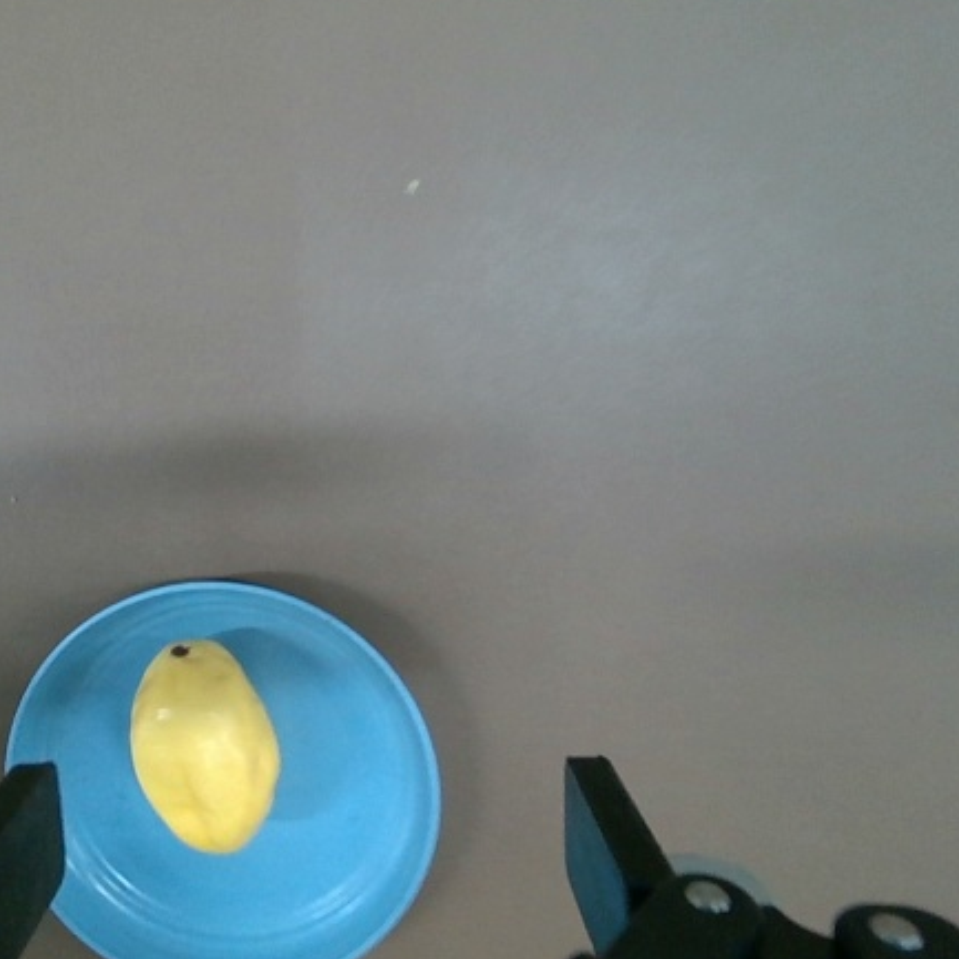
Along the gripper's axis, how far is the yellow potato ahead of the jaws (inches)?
7.1
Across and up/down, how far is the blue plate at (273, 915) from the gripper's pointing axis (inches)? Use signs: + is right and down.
[-1.3, 7.3]
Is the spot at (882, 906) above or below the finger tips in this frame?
below
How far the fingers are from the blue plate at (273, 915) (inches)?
11.6
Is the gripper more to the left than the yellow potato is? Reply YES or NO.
NO
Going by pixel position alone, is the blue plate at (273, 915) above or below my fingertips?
below
